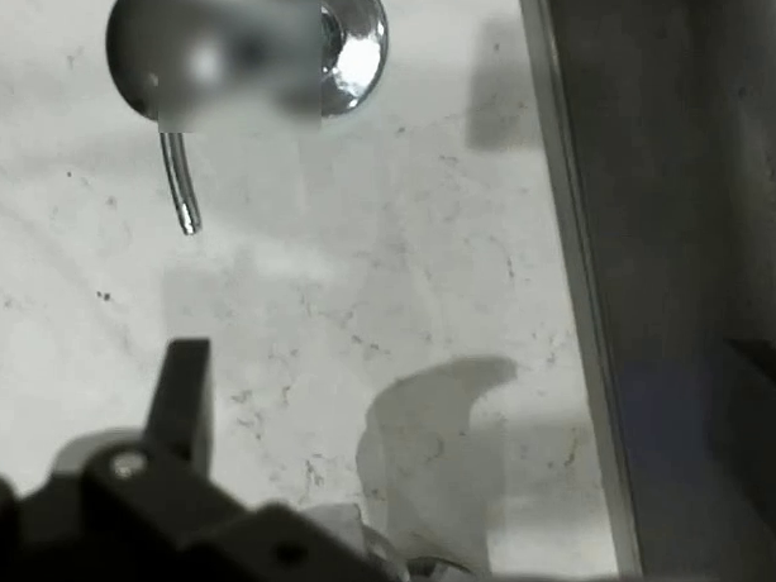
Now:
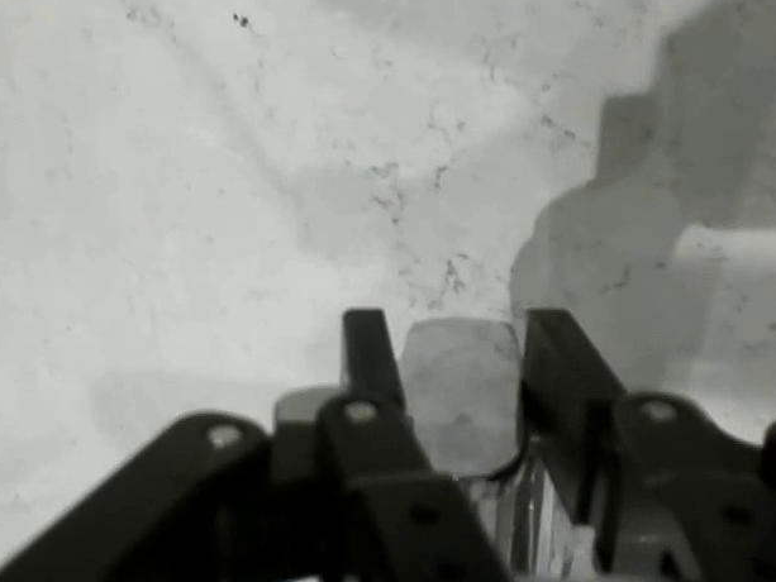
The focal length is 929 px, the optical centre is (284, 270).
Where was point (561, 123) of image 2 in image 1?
[366, 339]
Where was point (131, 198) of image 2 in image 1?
[26, 459]
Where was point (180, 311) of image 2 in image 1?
hidden
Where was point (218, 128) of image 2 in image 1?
[97, 385]
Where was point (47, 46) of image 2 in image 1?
out of view
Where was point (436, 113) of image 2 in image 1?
[273, 346]
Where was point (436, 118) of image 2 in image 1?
[273, 350]
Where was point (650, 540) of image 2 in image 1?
on the gripper
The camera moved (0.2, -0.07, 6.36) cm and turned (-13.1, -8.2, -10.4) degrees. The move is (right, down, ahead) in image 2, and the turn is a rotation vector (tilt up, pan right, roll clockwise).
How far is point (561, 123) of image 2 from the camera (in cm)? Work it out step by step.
Match in image 1: (366, 339)
Lens distortion: small
Without the rotation = (366, 339) rotated by (13.1, 8.2, 10.4) degrees = (509, 152)
Parallax in x = 509 - 561 = -52 px
Pixels from centre = 509 - 284 = 225 px
Depth = (focal length * move right - pixels from centre * move ahead) / parallax = (929 * 0.2 - 225 * 6.36) / (-52) = (185.8 - 1431) / (-52) = -1245.2 / (-52) = 23.9 cm
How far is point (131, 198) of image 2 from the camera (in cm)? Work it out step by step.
Match in image 1: (26, 459)
Lens distortion: small
Without the rotation = (26, 459) rotated by (13.1, 8.2, 10.4) degrees = (158, 207)
Parallax in x = 158 - 131 = 27 px
Pixels from centre = 158 - 284 = -126 px
Depth = (focal length * move right - pixels from centre * move ahead) / parallax = (929 * 0.2 - (-126) * 6.36) / 27 = (185.8 - (-801.36)) / 27 = 987.16 / 27 = 36.6 cm
